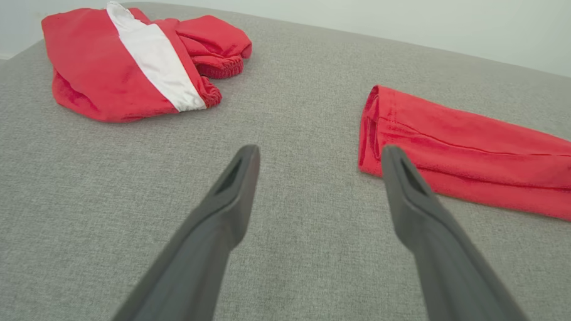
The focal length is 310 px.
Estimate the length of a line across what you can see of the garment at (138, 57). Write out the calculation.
True size ≈ 18.6 cm
Edges: (54, 72), (247, 40)
Apparent size = √((247 − 54)² + (72 − 40)²) = 196 px
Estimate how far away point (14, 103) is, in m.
0.267
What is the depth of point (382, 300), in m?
0.210
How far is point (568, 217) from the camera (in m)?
0.263
